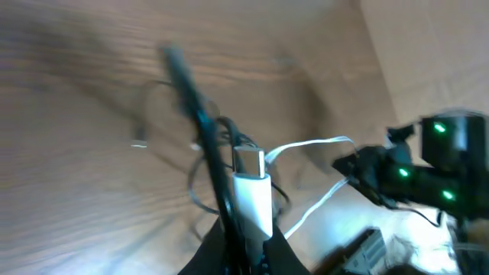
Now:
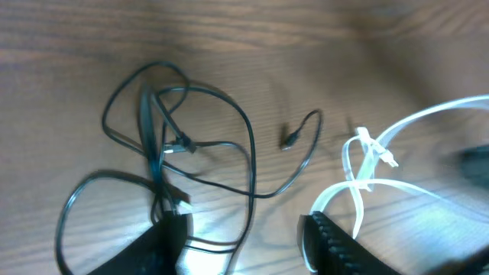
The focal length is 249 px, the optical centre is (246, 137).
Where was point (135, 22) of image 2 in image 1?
[75, 60]
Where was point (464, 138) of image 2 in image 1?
[343, 153]
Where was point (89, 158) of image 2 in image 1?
[26, 182]
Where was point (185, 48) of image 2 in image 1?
[122, 84]
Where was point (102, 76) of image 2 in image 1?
[41, 106]
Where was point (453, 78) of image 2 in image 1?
[331, 110]
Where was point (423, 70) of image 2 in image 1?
[311, 104]
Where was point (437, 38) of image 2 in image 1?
[318, 82]
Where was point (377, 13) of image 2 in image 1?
[276, 62]
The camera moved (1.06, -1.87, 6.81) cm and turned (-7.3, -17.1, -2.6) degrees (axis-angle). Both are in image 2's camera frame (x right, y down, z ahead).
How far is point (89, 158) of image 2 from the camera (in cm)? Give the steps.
In image 1: (26, 182)
Lens distortion: small
Without the rotation = (26, 182) rotated by (7.3, 17.1, 2.6) degrees = (134, 138)
Parallax in x = 134 - 89 = 45 px
Pixels from centre = 134 - 246 = -112 px
Depth = (focal length * move right - pixels from centre * move ahead) / parallax = (249 * 1.06 - (-112) * 6.81) / 45 = (263.94 - (-762.72)) / 45 = 1026.66 / 45 = 22.8 cm
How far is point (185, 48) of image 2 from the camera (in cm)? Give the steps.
In image 1: (122, 84)
Lens distortion: small
Without the rotation = (122, 84) rotated by (7.3, 17.1, 2.6) degrees = (205, 53)
Parallax in x = 205 - 185 = 20 px
Pixels from centre = 205 - 246 = -41 px
Depth = (focal length * move right - pixels from centre * move ahead) / parallax = (249 * 1.06 - (-41) * 6.81) / 20 = (263.94 - (-279.21)) / 20 = 543.15 / 20 = 27.2 cm
